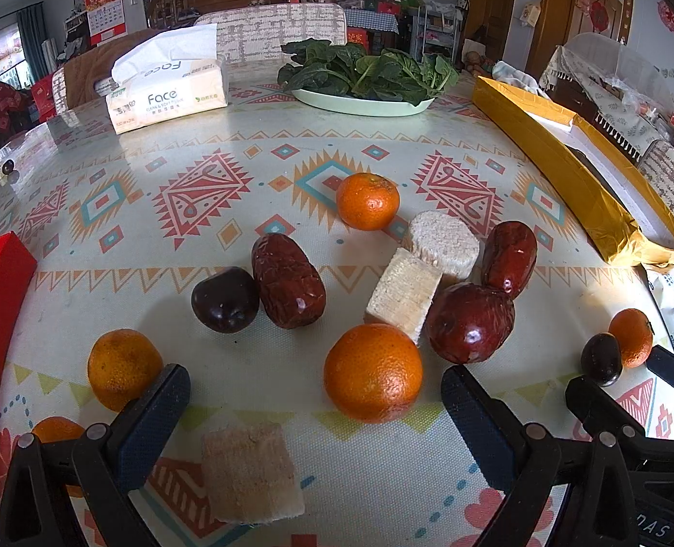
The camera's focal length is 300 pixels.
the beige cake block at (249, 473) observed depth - 6.7 cm
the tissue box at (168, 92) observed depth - 23.3 cm
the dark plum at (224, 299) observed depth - 10.6 cm
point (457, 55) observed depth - 263.0 cm
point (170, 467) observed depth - 8.3 cm
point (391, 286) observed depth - 10.6 cm
